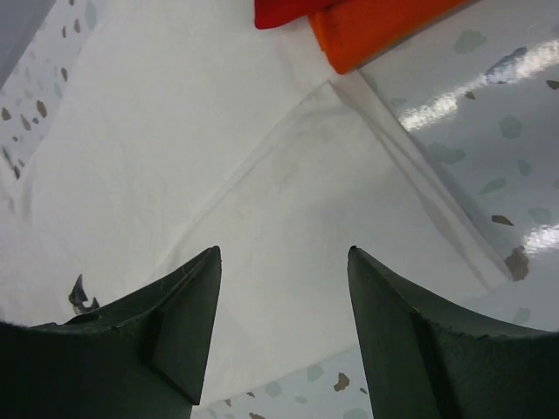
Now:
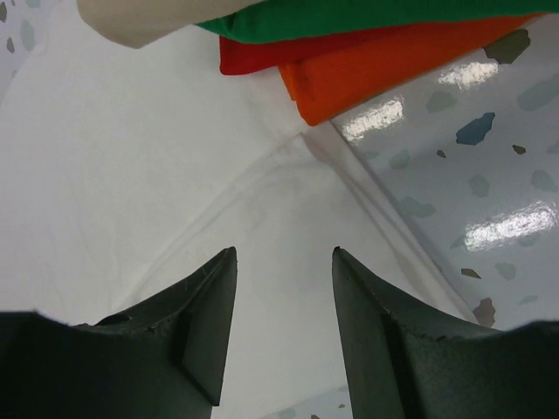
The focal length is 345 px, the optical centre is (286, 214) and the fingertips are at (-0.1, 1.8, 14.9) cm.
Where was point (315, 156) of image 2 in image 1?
[344, 105]
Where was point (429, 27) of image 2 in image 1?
out of view
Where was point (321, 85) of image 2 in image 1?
[349, 30]
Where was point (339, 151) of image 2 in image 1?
[367, 99]
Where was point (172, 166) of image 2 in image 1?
[211, 124]
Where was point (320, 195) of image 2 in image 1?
[348, 143]
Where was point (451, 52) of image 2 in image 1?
out of view
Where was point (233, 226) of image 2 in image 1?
[266, 179]
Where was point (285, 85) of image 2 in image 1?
[314, 34]
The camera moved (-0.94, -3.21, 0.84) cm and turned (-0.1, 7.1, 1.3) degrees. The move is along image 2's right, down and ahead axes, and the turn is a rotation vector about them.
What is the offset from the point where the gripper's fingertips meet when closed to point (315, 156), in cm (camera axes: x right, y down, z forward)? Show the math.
Same point in image 1: (344, 105)
Lens distortion: small
With the camera's turn undone = (344, 105) rotated by (0.1, -7.1, -1.3) degrees = (298, 105)
Shift in y = 105 - 156 = -51 px
Pixels from centre = 105 - 214 = -109 px
Depth = (focal length · move down - pixels from centre · move ahead) / shift = (345 · (-3.21) - (-109) · 0.84) / (-51) = (-1107.45 - (-91.56)) / (-51) = -1015.89 / (-51) = 19.9 cm
Right of the camera = (x - centre x) · depth / focal length = (315 - 286) · 19.9 / 345 = 1.7 cm
Down from the camera = (y - centre y) · depth / focal length = (156 - 214) · 19.9 / 345 = -3.3 cm
Offset = (right, down, depth) - fingertips = (1.7, -3.3, 19.9) - (-0.1, 1.8, 14.9) = (1.8, -5.1, 5.0) cm
Is that point where the fingertips would close? no
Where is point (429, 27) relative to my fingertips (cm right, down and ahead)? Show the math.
Same point in image 1: out of view, so can't triangulate
Estimated depth ≈ 14.3 cm
Right of the camera ≈ 6.0 cm
Down from the camera ≈ -7.9 cm
Offset = (right, down, depth) - fingertips = (6.0, -7.9, 14.3) - (-0.1, 1.8, 14.9) = (6.1, -9.7, -0.6) cm
Is that point where the fingertips would close? no
